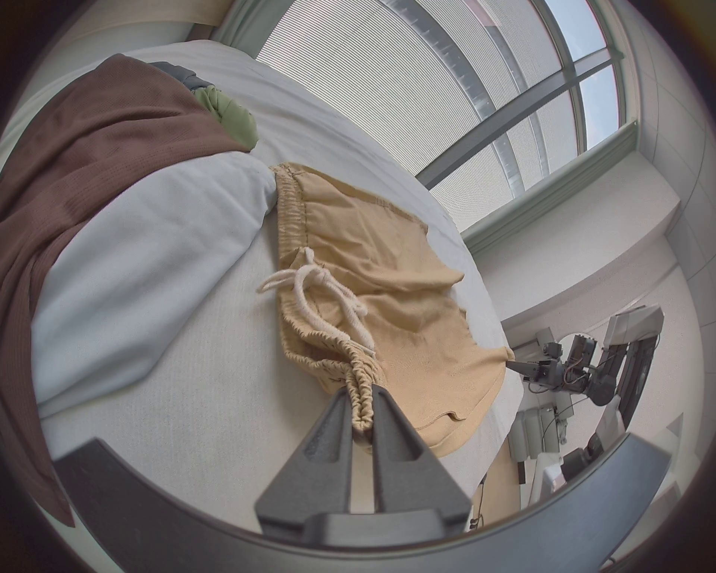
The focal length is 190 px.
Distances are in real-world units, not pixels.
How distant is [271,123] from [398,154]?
1.20 m

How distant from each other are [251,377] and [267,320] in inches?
1.85

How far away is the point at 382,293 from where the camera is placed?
226 millimetres

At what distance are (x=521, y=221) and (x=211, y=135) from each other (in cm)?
227.1

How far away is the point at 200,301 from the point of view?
11.2 cm

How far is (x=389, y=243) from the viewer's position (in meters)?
0.30

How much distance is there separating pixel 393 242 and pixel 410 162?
1297 mm

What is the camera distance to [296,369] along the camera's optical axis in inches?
5.73

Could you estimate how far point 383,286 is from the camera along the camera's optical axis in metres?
0.23

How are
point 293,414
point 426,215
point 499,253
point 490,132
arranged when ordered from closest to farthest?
point 293,414 < point 426,215 < point 490,132 < point 499,253

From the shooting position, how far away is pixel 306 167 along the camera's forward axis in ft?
0.74

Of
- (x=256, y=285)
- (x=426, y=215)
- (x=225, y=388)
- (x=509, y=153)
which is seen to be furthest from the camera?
(x=509, y=153)

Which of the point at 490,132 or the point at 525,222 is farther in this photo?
the point at 525,222

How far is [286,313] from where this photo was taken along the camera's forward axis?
135 millimetres

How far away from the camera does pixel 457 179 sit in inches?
50.47

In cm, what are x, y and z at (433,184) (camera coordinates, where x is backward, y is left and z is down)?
(-130.1, -57.2, -77.3)

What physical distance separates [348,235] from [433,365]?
0.703 feet

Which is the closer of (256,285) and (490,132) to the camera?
(256,285)

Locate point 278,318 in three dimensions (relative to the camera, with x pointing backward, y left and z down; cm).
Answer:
(-15.6, 6.8, 2.6)

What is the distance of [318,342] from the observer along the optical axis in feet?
0.36

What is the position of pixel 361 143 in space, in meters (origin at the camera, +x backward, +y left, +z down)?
(-0.640, -0.016, -0.553)

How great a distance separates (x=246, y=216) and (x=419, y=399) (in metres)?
0.26

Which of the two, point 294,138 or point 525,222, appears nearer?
point 294,138
